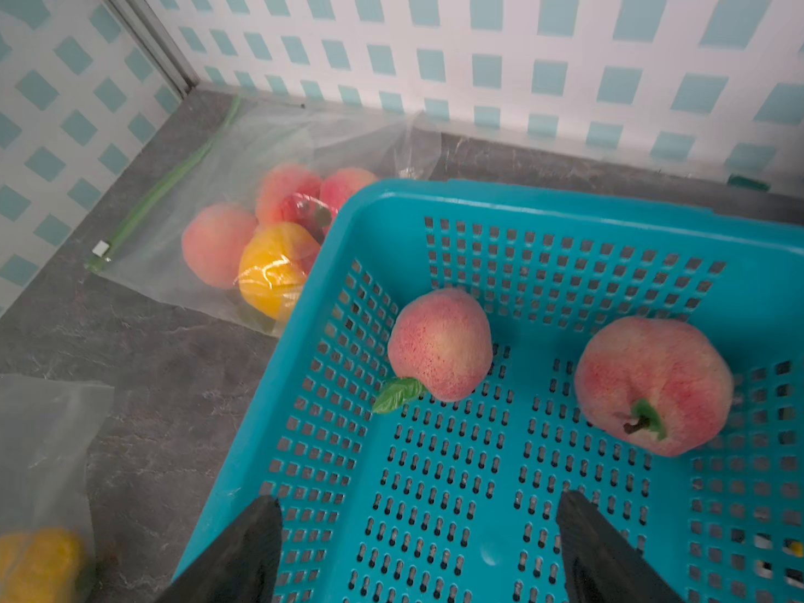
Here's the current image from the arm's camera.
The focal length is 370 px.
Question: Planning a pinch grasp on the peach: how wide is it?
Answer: 0.069 metres

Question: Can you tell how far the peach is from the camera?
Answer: 0.225 metres

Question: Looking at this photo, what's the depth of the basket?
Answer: 0.205 metres

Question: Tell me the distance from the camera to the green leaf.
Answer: 0.263 metres

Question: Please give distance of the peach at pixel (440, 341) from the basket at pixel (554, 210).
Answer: 0.095 metres

